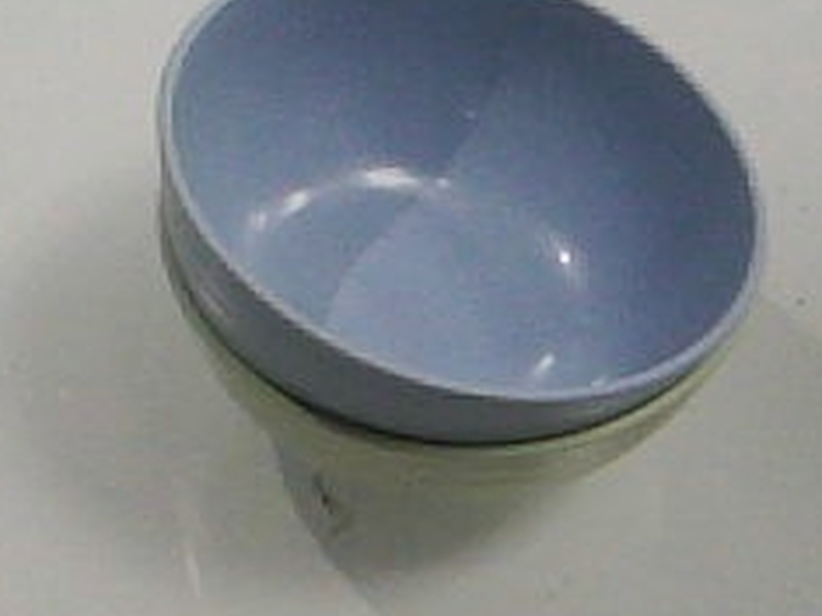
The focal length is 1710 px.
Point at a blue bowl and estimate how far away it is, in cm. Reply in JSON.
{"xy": [463, 215], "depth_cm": 43.6}
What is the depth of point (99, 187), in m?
0.472
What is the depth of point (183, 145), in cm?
38.8
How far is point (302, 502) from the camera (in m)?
0.412
